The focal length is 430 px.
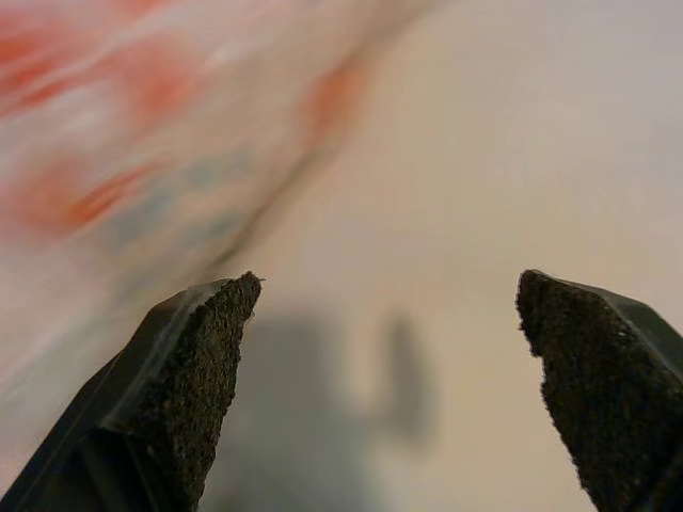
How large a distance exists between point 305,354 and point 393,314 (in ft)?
0.16

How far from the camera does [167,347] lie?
68 mm

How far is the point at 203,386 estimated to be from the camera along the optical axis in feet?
0.25

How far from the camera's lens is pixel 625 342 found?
69 mm

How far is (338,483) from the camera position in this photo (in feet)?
0.63

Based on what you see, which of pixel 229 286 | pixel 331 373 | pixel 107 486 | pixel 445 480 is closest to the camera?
pixel 107 486

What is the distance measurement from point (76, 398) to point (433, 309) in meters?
0.17

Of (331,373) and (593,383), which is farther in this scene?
(331,373)

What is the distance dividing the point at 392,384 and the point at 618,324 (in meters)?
0.14

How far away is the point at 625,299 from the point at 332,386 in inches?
5.93

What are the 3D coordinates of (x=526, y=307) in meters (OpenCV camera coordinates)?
(0.044, 0.013, 0.105)

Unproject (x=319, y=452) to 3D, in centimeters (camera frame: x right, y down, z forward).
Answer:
(-1.2, 9.1, 19.7)

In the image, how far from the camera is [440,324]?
21.0 cm

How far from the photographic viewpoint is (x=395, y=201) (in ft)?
0.81

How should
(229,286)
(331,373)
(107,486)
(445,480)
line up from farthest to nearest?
(331,373) > (445,480) > (229,286) > (107,486)

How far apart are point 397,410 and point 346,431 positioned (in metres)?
0.03

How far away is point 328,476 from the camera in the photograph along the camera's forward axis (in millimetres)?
193

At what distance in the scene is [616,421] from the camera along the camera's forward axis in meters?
0.07

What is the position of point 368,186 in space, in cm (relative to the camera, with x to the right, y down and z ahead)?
(1.4, -3.9, 25.5)

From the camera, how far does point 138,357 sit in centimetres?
6.6

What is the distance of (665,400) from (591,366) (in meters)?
0.02

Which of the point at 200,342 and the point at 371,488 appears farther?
the point at 371,488

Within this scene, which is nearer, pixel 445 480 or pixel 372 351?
pixel 445 480
